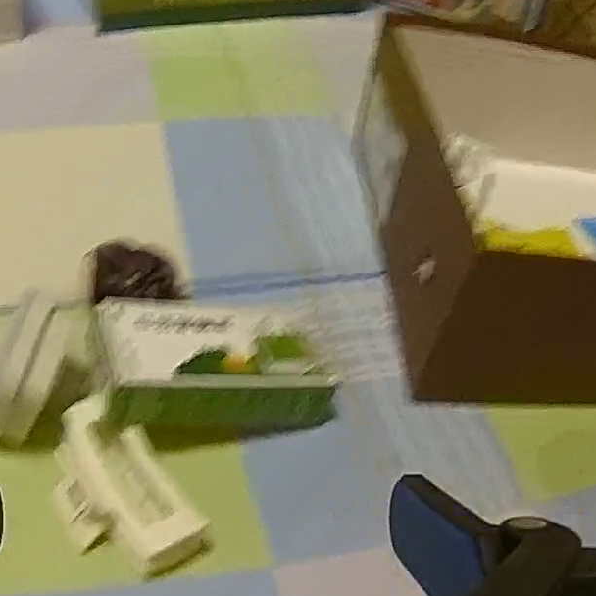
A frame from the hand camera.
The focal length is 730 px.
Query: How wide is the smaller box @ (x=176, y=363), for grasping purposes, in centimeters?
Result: approx. 6.3 cm
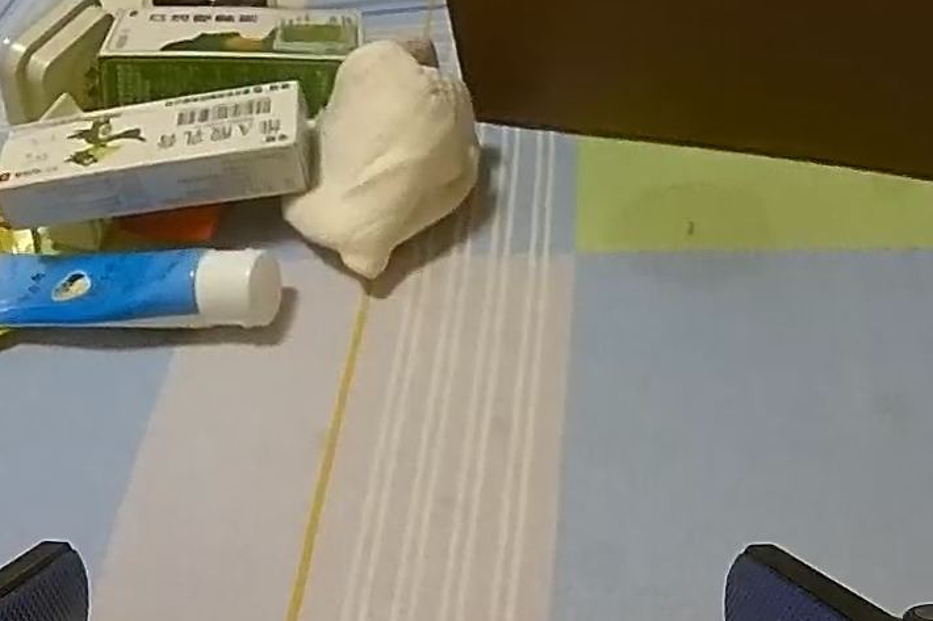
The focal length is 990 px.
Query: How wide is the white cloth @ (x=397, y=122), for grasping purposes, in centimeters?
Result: approx. 6.3 cm
